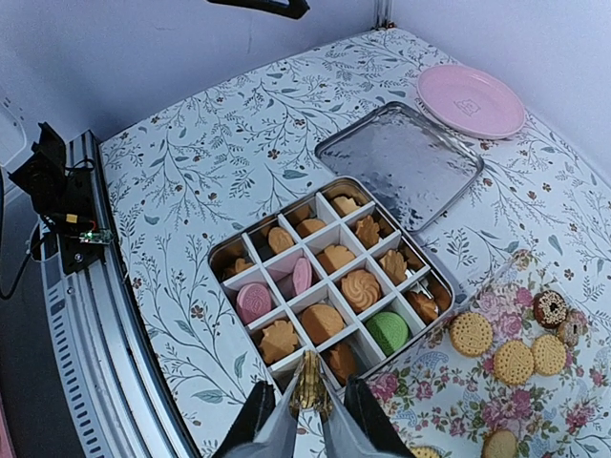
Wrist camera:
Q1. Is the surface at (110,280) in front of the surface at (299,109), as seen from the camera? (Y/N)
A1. Y

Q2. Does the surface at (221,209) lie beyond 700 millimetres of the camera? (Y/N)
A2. N

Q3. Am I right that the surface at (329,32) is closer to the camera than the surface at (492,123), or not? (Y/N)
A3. N

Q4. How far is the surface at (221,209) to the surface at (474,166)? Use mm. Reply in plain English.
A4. The distance is about 354 millimetres.

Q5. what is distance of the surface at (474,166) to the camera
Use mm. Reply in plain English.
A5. Depth: 417 millimetres.

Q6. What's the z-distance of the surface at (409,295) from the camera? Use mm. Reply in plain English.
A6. The depth is 310 millimetres.

